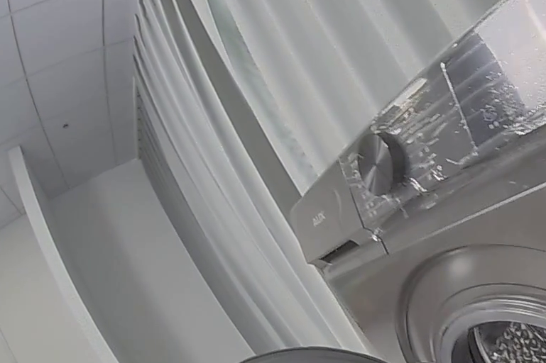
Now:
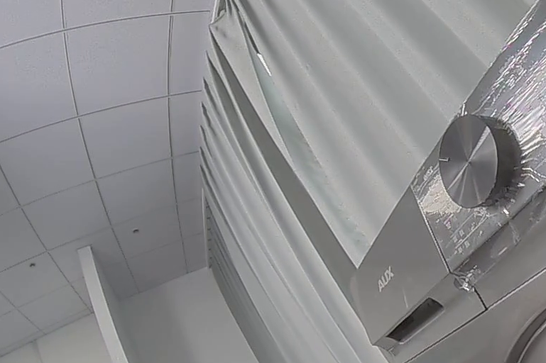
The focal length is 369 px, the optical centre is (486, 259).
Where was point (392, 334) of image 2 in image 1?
[324, 258]
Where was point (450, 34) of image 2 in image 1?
out of view
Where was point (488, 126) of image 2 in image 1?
[388, 145]
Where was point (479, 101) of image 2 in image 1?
[385, 122]
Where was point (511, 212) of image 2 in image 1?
[402, 202]
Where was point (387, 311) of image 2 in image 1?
[319, 242]
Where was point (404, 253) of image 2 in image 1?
[332, 205]
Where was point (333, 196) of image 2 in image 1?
[271, 100]
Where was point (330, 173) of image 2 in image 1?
[269, 78]
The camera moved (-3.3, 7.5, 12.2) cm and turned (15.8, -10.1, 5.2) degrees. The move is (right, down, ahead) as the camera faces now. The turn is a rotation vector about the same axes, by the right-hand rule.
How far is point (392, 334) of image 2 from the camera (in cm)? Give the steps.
Match in image 1: (324, 258)
Lens distortion: too large to triangulate
Depth ≈ 40.0 cm
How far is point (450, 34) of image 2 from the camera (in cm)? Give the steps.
Match in image 1: out of view, so can't triangulate
Depth ≈ 84.7 cm
